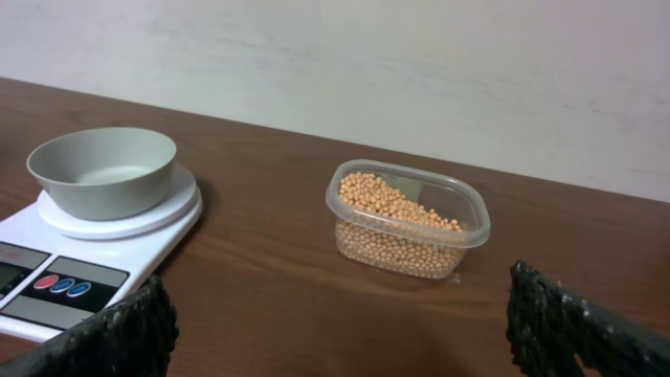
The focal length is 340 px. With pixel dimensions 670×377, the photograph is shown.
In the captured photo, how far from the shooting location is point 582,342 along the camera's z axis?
6.4cm

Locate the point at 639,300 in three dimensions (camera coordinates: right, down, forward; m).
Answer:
(0.329, 0.121, 0.361)

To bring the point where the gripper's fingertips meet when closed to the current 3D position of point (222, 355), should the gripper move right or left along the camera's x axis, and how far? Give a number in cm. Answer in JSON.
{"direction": "left", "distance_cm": 8.2}

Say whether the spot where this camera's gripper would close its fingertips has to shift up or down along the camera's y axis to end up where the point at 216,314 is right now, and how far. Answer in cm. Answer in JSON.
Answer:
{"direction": "down", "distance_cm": 7.2}

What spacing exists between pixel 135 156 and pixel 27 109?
376mm

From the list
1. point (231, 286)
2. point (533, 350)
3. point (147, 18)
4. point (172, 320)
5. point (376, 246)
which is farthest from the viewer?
point (147, 18)

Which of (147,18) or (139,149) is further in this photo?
(147,18)

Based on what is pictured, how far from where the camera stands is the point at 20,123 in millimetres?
524

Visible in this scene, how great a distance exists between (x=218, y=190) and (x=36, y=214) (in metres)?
0.181

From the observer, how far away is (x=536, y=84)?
1.744ft

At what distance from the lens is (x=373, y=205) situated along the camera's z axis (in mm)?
336

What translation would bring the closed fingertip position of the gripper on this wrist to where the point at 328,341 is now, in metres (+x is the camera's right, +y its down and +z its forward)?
(-0.003, 0.090, 0.178)

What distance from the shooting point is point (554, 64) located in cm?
51.5

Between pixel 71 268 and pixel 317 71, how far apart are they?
17.42 inches

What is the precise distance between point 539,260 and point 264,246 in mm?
321

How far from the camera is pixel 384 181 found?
38.4 centimetres

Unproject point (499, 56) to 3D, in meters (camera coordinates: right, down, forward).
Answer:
(0.260, -0.202, 0.521)

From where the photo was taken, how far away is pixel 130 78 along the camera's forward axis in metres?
0.635

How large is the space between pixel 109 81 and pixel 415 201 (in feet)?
2.045

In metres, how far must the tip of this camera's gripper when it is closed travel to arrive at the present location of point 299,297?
0.224

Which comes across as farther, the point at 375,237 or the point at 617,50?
the point at 617,50

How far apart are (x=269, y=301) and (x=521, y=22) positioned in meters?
0.518

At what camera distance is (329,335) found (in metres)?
0.278

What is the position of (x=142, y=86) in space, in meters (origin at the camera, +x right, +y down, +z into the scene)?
(-0.358, -0.190, 0.639)

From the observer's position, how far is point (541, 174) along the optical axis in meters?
0.599

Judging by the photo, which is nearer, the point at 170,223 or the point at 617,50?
the point at 170,223

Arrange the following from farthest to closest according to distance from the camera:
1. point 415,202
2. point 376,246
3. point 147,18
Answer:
point 147,18 > point 415,202 > point 376,246
